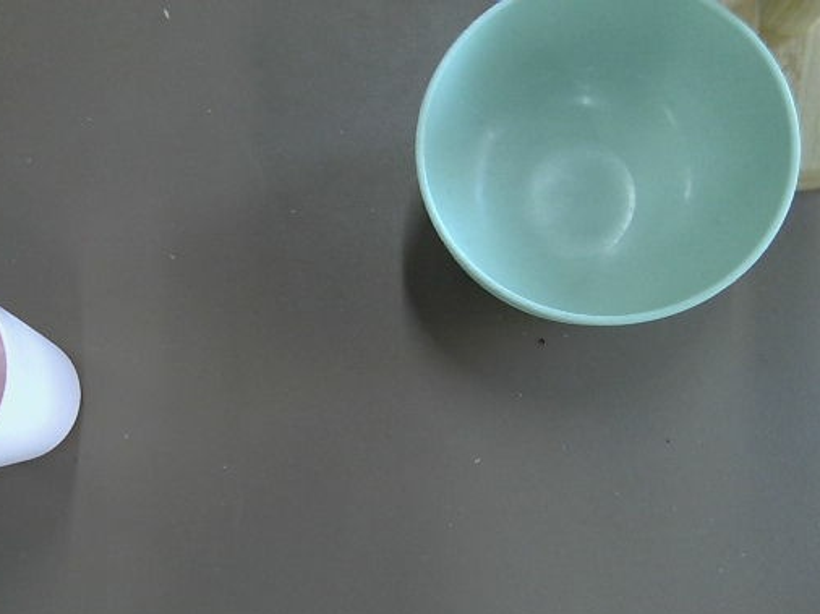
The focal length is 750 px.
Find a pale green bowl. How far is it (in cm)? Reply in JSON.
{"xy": [608, 144], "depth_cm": 31.9}
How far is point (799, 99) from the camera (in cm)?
30.8
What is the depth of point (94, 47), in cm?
36.1
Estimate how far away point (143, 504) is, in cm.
33.5
